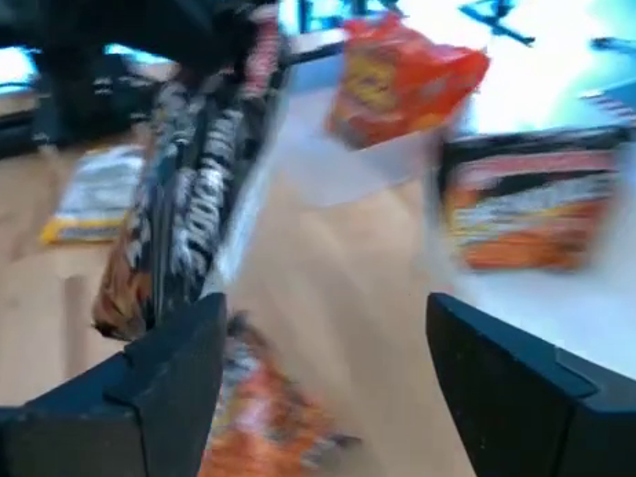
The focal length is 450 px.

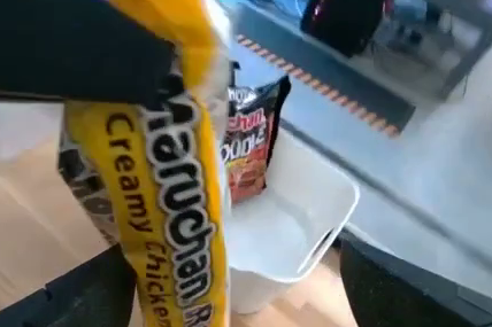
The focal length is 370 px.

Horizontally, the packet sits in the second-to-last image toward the right.
